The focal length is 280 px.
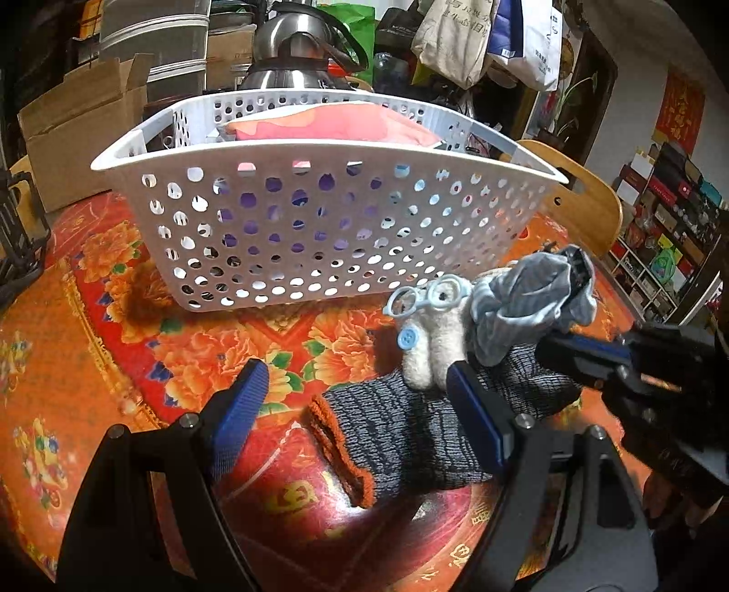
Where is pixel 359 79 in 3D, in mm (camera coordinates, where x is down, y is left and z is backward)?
(-776, -8, -828)

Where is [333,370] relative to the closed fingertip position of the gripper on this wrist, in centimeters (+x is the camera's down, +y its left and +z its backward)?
(1.6, 1.4, -3.9)

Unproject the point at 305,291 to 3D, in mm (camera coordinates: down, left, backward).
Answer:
(2, 32, -177)

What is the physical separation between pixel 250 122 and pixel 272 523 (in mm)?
235

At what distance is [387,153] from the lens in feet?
0.358

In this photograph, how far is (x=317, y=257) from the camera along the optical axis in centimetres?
15.4

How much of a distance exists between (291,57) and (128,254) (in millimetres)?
321

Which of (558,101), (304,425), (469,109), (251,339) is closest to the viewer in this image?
(304,425)

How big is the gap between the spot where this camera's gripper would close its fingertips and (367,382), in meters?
0.019

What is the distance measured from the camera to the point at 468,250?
0.608 feet

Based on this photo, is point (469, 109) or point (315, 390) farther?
point (469, 109)

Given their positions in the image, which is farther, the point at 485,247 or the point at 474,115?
the point at 474,115

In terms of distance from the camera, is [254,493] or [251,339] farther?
[251,339]

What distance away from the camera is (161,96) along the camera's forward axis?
307 millimetres

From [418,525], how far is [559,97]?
262.2 centimetres

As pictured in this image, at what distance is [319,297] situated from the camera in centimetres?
18.6

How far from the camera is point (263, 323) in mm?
186

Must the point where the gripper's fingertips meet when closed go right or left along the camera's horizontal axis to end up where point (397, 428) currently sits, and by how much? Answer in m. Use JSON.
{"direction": "right", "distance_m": 0.020}

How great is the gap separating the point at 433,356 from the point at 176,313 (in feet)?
0.581

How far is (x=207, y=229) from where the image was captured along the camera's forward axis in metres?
0.122

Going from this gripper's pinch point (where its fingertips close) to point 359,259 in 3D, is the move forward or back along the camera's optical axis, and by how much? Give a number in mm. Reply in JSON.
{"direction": "forward", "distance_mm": 32}

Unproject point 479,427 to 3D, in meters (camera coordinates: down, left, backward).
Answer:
(0.044, -0.039, -0.076)

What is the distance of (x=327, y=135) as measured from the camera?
154 mm

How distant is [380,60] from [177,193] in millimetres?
1141

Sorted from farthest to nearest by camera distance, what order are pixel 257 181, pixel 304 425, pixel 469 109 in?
pixel 469 109 > pixel 304 425 > pixel 257 181

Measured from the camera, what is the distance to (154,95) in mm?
293

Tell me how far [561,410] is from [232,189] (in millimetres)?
224
